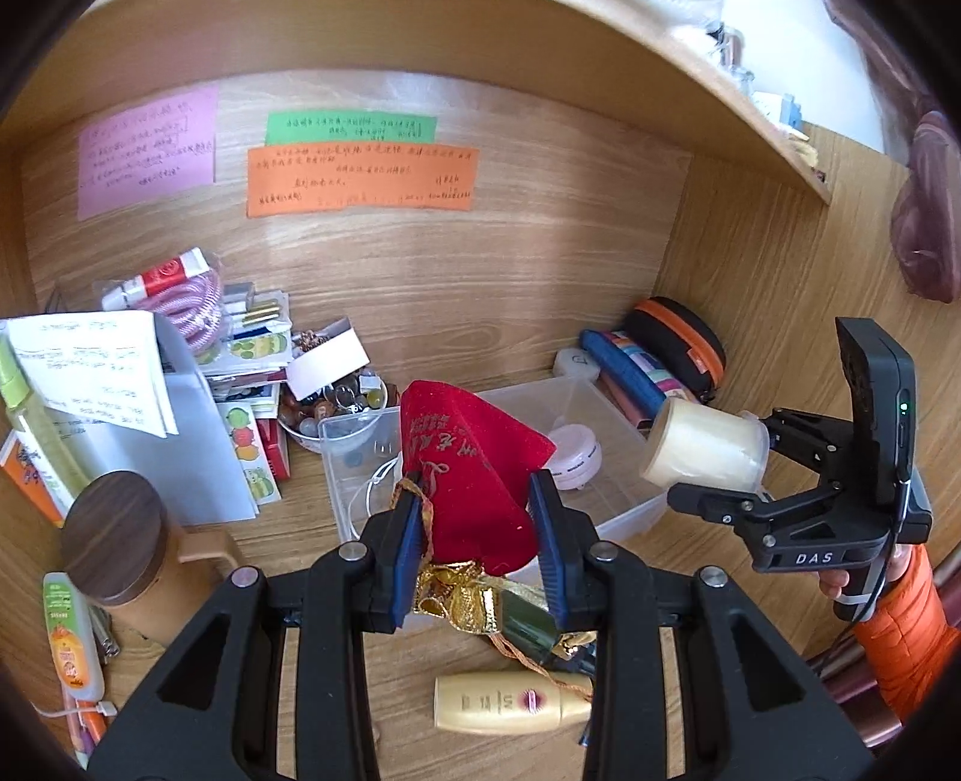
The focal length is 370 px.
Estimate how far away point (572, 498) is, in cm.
33.5
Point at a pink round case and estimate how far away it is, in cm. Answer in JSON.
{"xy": [574, 457], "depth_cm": 30.3}
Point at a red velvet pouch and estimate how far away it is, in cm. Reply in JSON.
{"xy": [472, 475], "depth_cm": 11.0}
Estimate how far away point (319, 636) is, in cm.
5.0
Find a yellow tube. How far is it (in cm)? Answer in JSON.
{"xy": [511, 703], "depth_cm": 16.3}
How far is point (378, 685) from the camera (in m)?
0.179
